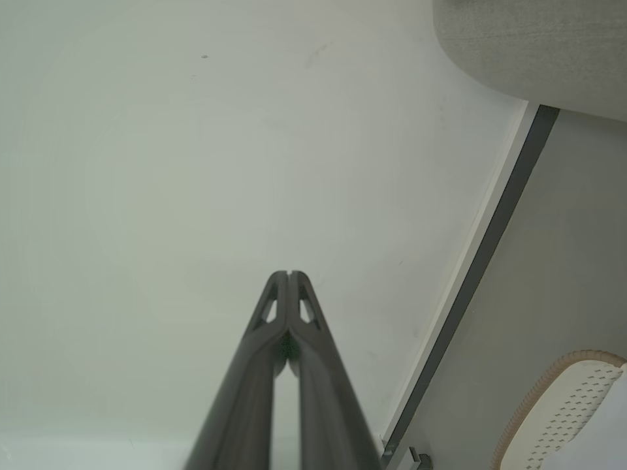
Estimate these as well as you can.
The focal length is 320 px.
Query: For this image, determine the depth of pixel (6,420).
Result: 76 cm
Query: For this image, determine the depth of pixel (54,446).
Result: 83 cm
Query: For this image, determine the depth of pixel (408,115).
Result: 55 cm
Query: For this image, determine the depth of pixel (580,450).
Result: 41 cm
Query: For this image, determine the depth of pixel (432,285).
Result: 73 cm
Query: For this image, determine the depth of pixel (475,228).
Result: 67 cm
